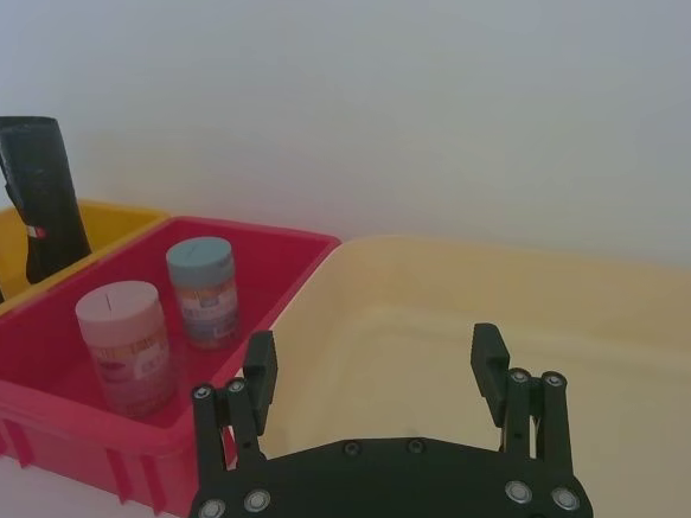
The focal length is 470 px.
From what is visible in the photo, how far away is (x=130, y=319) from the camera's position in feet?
0.940

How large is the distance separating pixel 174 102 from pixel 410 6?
0.802ft

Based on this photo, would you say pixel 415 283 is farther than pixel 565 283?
Yes

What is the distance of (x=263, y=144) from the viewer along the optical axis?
1.449 ft

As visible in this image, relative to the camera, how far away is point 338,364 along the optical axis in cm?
36.4

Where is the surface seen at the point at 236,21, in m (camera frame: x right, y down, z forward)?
(-0.093, -0.203, 0.395)

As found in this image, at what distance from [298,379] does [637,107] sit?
30.2cm

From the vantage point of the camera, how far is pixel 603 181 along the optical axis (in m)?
0.348

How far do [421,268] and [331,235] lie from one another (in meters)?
0.105

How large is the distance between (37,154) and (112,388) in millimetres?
212

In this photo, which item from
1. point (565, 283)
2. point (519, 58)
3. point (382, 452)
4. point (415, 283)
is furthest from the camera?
point (415, 283)

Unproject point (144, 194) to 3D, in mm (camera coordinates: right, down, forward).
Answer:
(-222, -71, 514)

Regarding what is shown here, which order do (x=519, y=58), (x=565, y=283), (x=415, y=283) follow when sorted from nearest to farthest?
(x=519, y=58) → (x=565, y=283) → (x=415, y=283)

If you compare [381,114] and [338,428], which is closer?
[338,428]

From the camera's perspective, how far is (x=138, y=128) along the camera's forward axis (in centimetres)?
47.9

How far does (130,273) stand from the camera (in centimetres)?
40.0

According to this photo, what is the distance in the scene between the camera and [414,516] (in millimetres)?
100

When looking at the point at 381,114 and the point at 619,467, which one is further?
the point at 381,114

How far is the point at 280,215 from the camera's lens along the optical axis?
47.1cm

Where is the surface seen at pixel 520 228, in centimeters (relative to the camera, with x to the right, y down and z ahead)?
(15.0, -2.6, 39.4)

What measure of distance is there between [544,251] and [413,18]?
20.6cm

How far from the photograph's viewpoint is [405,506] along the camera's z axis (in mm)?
102
